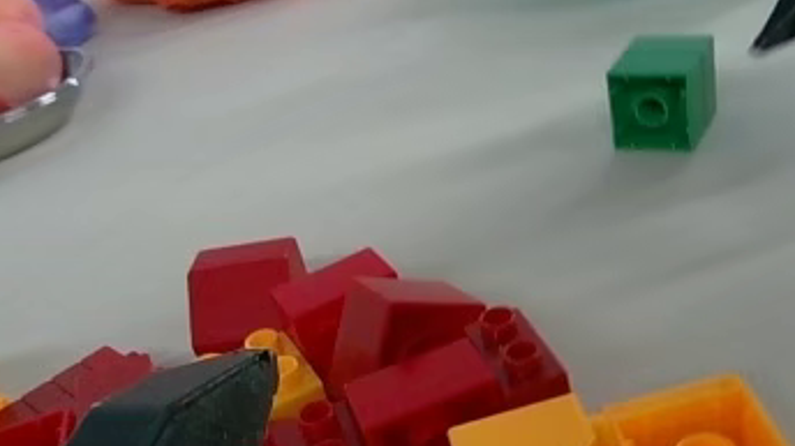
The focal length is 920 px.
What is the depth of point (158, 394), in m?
0.082
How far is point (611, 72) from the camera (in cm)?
34.2
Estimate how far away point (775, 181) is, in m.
0.320
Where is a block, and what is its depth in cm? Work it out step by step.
Position in the image: (664, 91)
Edge pixels: (660, 35), (660, 149)
Apparent size = 149 - 35 = 114 px
Real size: about 4.5 cm
Depth = focal length * real size / apparent size = 920 * 4.5 / 114 = 36.3 cm
